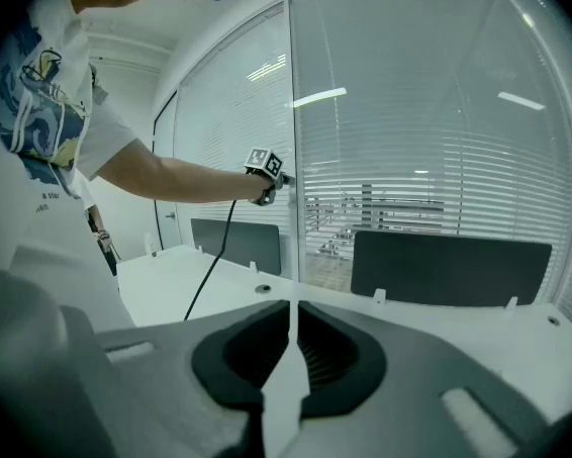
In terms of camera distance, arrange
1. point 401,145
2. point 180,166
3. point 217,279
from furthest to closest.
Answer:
point 217,279
point 401,145
point 180,166

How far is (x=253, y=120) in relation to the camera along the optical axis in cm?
65.9

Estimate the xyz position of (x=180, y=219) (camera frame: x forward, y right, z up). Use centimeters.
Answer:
(125.6, -97.3, 7.8)

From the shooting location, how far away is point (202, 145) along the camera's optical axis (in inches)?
35.67

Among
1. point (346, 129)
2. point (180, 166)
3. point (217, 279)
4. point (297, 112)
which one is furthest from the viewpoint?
point (217, 279)

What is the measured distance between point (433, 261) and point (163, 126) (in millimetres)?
2536

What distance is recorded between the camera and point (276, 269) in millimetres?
702

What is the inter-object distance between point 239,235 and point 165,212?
1373mm

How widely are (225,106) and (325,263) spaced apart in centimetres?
103.6

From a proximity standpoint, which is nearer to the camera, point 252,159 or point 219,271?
point 252,159

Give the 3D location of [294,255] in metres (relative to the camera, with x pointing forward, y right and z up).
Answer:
(0.656, 0.037, -0.114)

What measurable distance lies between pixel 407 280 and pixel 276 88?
0.962 meters

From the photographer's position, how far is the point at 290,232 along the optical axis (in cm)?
65.0

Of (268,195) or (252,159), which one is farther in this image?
(268,195)

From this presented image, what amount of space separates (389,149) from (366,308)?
0.545 metres

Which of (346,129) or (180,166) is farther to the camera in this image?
(346,129)

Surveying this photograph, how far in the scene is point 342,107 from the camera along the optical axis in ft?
1.492

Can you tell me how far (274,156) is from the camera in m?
0.405

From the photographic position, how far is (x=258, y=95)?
2.022 ft

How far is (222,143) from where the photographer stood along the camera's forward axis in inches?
31.22

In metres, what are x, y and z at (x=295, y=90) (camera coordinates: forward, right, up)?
(0.527, 0.036, 0.607)

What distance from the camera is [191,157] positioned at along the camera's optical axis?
1.004m

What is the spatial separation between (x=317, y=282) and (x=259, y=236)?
0.339 m
